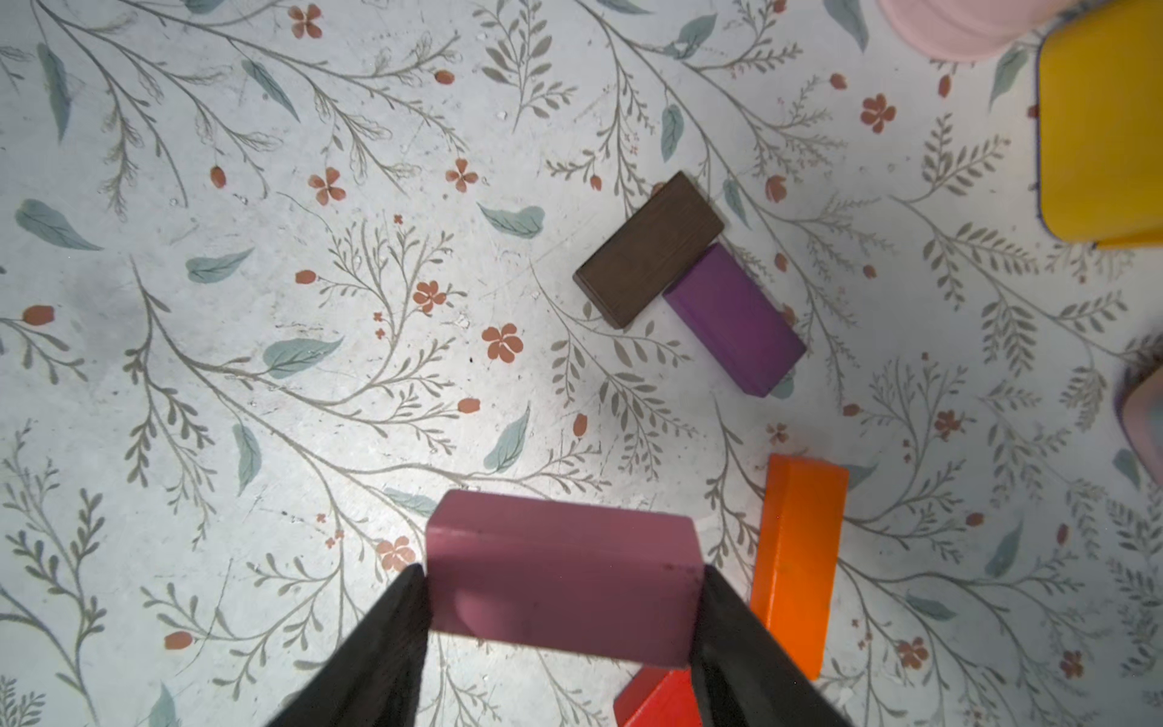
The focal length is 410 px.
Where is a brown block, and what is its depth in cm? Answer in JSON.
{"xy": [656, 246], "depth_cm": 16.7}
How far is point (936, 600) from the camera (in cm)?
20.1
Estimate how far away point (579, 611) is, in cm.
9.0
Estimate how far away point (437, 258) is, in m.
0.17
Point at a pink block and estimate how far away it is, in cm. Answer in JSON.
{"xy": [547, 574], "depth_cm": 8.8}
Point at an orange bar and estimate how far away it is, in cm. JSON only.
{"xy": [805, 495], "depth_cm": 17.8}
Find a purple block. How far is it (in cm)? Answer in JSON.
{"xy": [721, 304], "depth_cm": 17.1}
